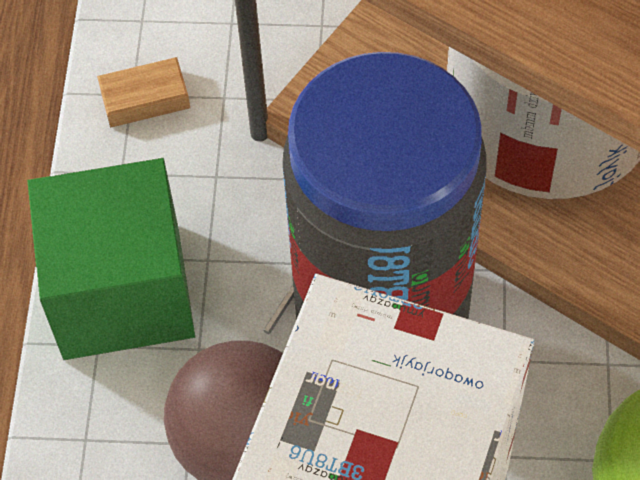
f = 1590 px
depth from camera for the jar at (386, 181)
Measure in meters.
about 0.512m
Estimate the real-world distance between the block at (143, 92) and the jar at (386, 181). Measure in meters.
about 0.207m
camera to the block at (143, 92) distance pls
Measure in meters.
about 0.689m
